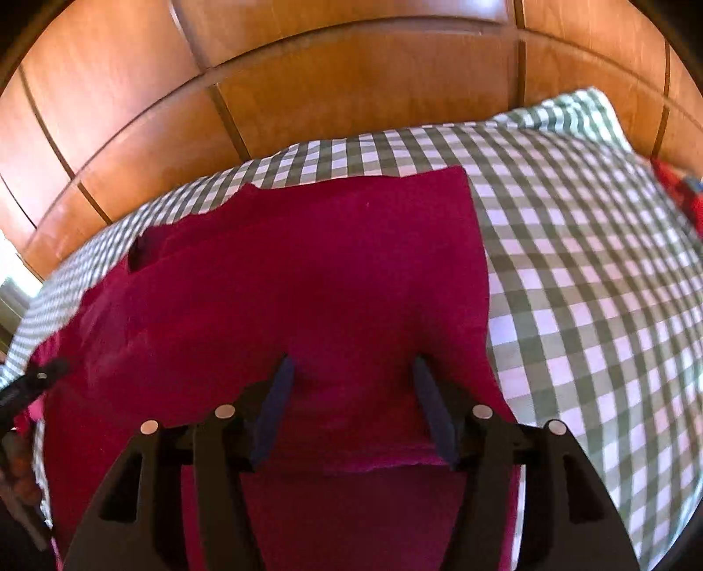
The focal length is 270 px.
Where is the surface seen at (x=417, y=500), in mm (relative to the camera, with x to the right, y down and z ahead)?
(25, 78, 79)

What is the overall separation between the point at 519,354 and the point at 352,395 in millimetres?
83

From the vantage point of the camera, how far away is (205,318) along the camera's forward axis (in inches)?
5.29

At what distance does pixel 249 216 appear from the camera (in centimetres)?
18.7

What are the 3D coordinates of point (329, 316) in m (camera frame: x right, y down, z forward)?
(-0.010, 0.011, 0.124)

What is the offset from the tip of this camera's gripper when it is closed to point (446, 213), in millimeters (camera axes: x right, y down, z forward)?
(49, -79, 7)

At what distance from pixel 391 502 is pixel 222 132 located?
406 millimetres

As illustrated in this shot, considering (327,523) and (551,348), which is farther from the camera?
(551,348)

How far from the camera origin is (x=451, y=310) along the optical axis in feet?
0.380

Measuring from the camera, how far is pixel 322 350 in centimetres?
11.8

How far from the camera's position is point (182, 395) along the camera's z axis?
11.5cm

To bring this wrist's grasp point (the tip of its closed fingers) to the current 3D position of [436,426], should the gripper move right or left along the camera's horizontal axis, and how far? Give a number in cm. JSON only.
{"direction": "right", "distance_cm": 2.8}

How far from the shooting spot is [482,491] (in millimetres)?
44

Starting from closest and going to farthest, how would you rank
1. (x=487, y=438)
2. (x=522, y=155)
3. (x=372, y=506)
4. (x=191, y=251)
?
(x=487, y=438), (x=372, y=506), (x=191, y=251), (x=522, y=155)

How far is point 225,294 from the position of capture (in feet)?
0.457

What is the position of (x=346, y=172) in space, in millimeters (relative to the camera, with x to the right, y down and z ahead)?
(-5, -105, 224)

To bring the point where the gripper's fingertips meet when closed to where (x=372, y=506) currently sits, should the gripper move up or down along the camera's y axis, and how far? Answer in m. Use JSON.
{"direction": "down", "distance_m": 0.045}

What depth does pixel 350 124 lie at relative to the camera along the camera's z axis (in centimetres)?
29.5

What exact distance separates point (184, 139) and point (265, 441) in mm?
399

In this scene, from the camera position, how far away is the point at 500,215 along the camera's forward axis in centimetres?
17.0

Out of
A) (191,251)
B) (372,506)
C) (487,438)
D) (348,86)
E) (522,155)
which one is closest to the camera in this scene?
(487,438)

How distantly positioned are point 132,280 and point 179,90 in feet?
0.866

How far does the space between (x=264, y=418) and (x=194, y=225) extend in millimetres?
189

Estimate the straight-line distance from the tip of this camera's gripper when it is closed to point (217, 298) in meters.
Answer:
0.083

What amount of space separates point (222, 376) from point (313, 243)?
82 millimetres

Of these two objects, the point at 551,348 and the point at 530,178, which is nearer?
the point at 551,348

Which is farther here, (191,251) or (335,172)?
(335,172)
